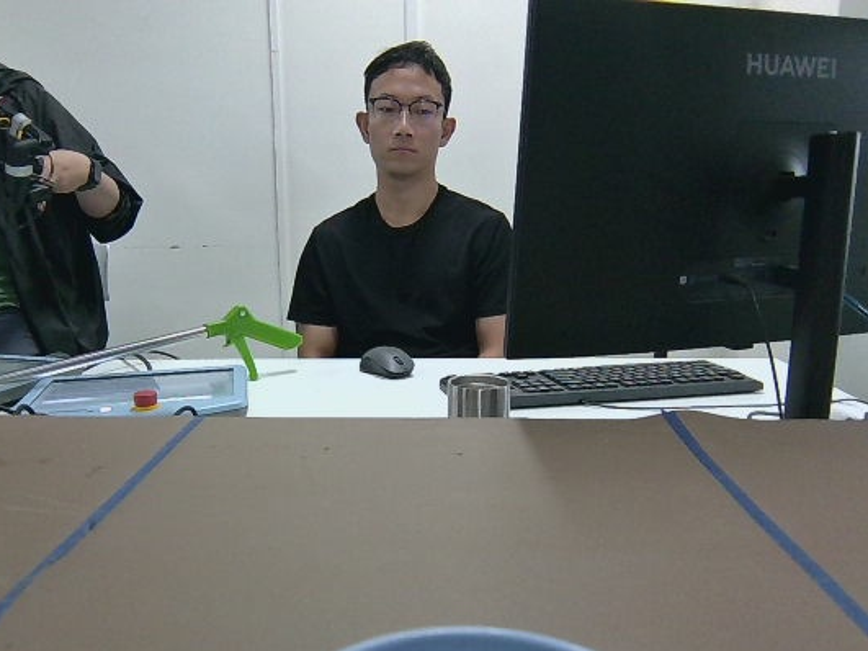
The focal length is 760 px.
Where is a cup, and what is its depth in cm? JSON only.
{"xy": [476, 393], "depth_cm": 67.4}
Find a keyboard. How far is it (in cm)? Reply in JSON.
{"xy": [672, 377], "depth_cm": 110.5}
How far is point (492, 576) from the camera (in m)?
0.38
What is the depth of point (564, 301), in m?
0.70
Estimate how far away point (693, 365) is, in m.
1.16
